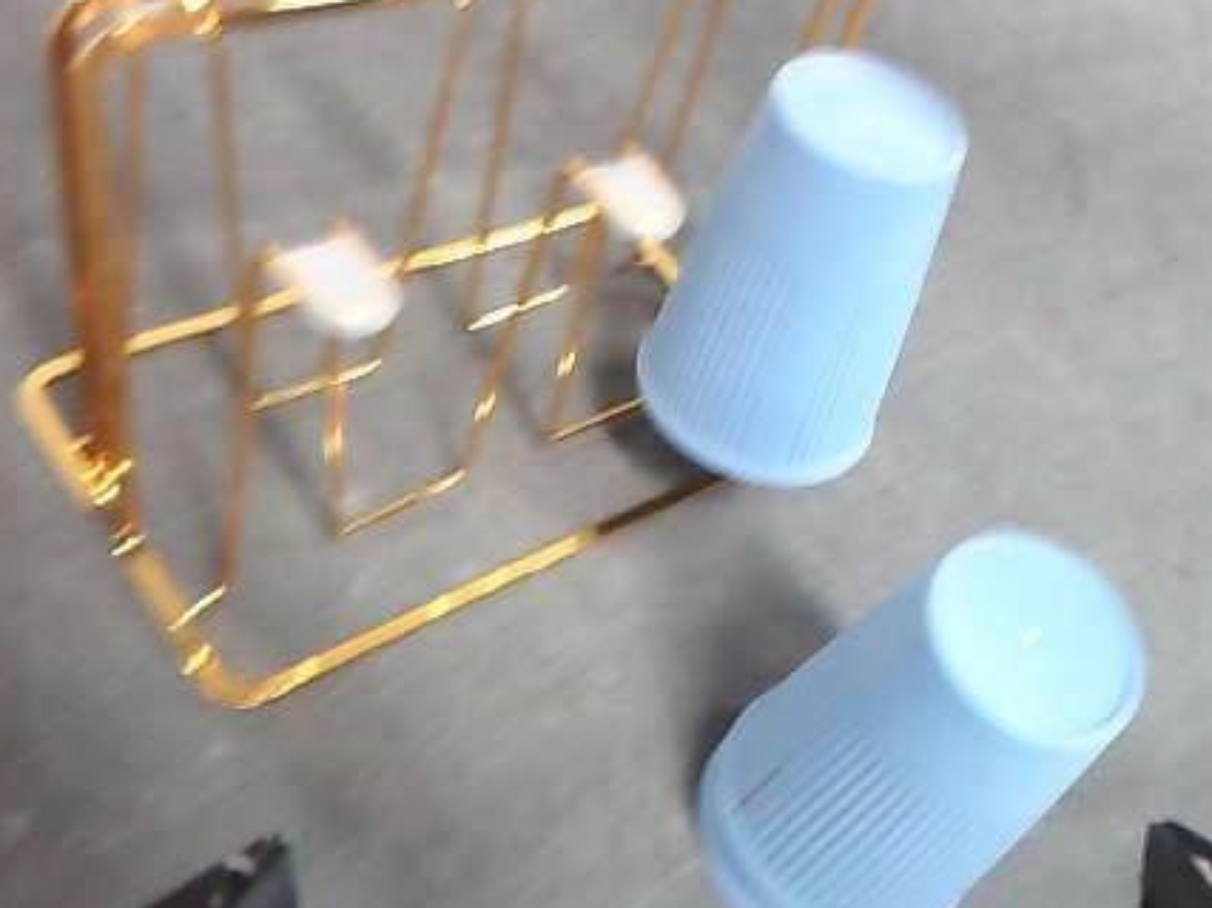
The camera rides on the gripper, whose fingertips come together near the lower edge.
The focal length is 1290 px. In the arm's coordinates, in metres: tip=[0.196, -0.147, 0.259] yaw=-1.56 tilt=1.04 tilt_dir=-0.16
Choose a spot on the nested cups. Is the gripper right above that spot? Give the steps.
Nested cups: pixel (928, 744)
Where the gripper would land: below the picture
Offset right in the picture ≈ 0.088 m
Offset up in the picture ≈ 0.100 m
Picture right, in the arm's axes = (cos(yaw), sin(yaw)) = (cos(-1.56), sin(-1.56)) = (0.011, -1.000)
Picture up, in the arm's axes = (-sin(yaw), cos(yaw)) = (1.000, 0.011)
Move = offset right × picture right + offset up × picture up = 0.088 × (0.011, -1.000) + 0.100 × (1.000, 0.011) = (0.101, -0.087) m
Target = tip + move = (0.196, -0.147) + (0.101, -0.087) = (0.297, -0.234) m
Length of the move = √(0.101² + (-0.087)²) = 0.133 m
Lined up (within 0.02 m)? 0.133 ≥ 0.02, so no
